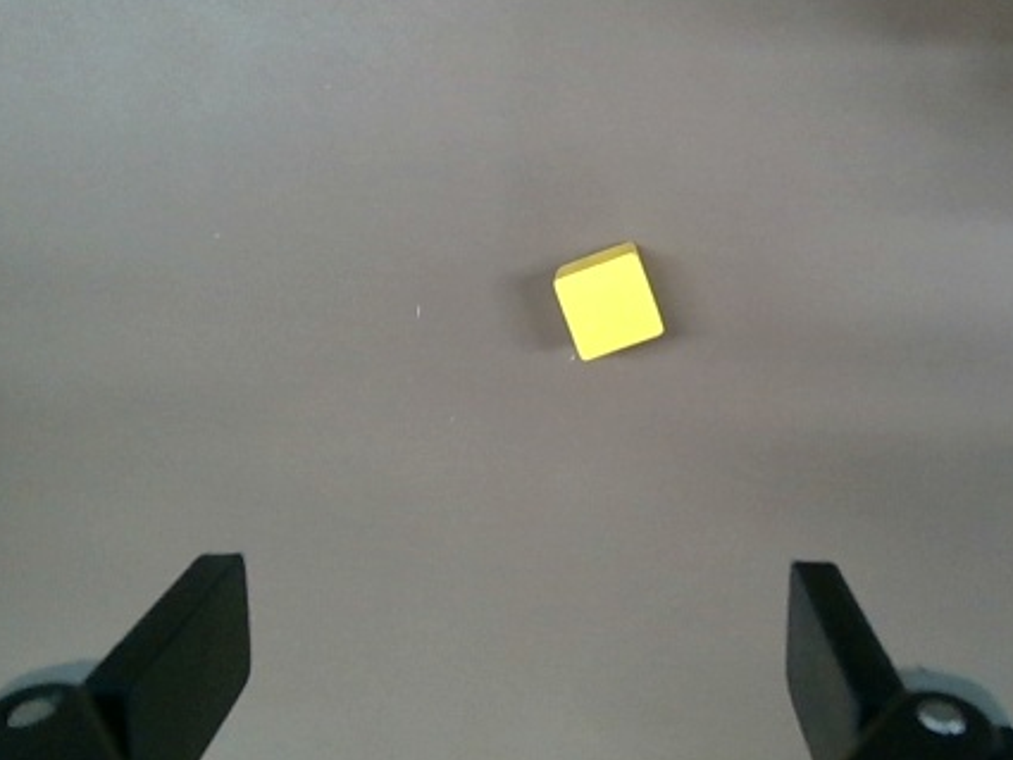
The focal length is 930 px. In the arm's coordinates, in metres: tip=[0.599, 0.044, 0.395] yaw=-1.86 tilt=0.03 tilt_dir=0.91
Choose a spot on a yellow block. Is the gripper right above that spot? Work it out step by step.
Yellow block: pixel (606, 294)
Going straight down, the gripper lands at: (580, 291)
Offset right in the picture ≈ 0.015 m
Offset up in the picture ≈ -0.002 m
Picture right, in the arm's axes = (cos(yaw), sin(yaw)) = (cos(-1.86), sin(-1.86)) = (-0.285, -0.958)
Picture up, in the arm's axes = (-sin(yaw), cos(yaw)) = (0.958, -0.285)
Move = offset right × picture right + offset up × picture up = 0.015 × (-0.285, -0.958) + (-0.002) × (0.958, -0.285) = (-0.006, -0.014) m
Target = tip + move = (0.599, 0.044) + (-0.006, -0.014) = (0.593, 0.030) m
Length of the move = √((-0.006)² + (-0.014)²) = 0.015 m
Lined up (within 0.02 m)? 0.015 < 0.02, so yes
